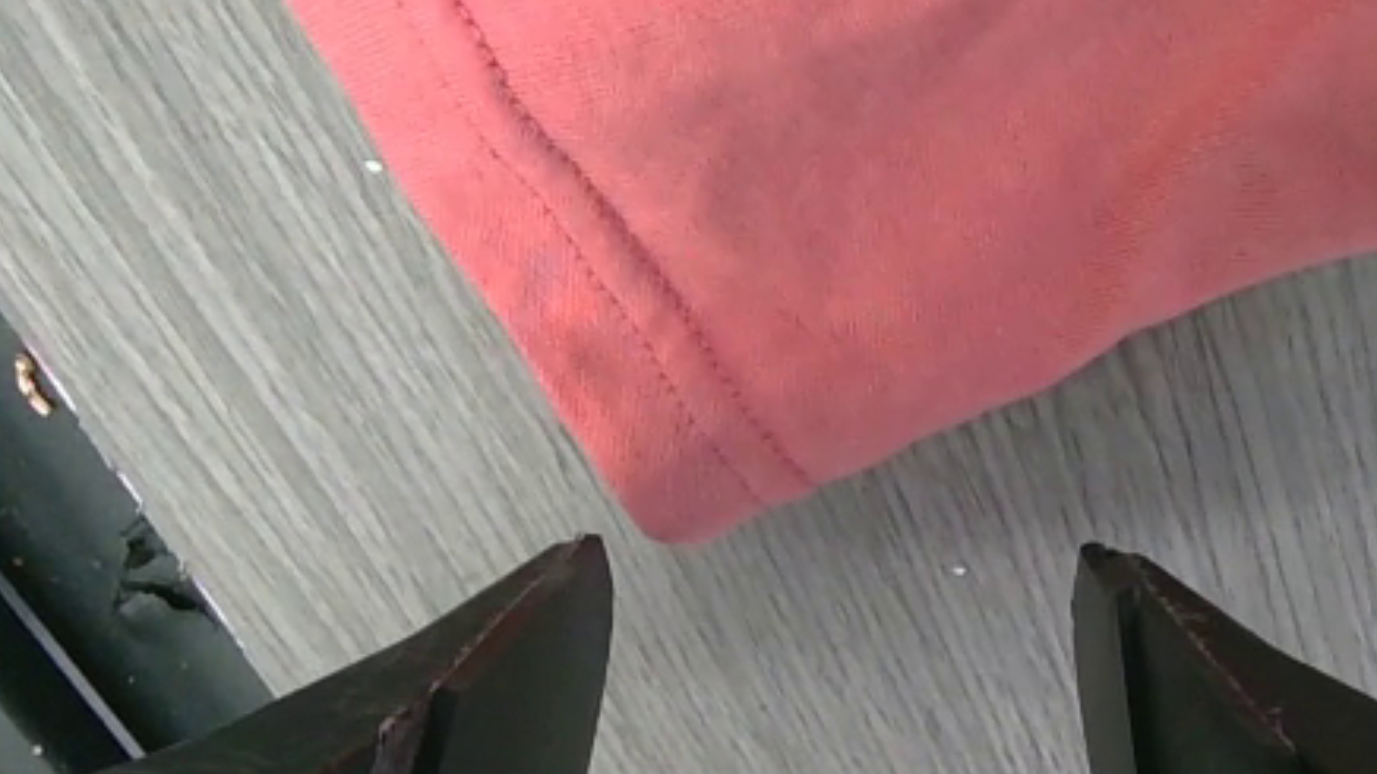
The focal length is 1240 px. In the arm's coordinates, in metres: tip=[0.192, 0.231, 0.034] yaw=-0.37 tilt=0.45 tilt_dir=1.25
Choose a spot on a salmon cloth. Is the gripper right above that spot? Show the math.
Salmon cloth: pixel (838, 48)
Where the gripper would land: (851, 494)
Gap right in the image ≈ 0.000 m
Gap up in the image ≈ 0.062 m
Image right, in the arm's axes = (cos(yaw), sin(yaw)) = (cos(-0.37), sin(-0.37)) = (0.932, -0.362)
Image up, in the arm's axes = (-sin(yaw), cos(yaw)) = (0.362, 0.932)
Move = gap right · image right + gap up · image up = 0.000 · (0.932, -0.362) + 0.062 · (0.362, 0.932) = (0.022, 0.058) m
Target = tip + move = (0.192, 0.231) + (0.022, 0.058) = (0.214, 0.289) m
Length of the move = √(0.022² + 0.058²) = 0.062 m
Lined up (within 0.02 m)? 0.062 ≥ 0.02, so no
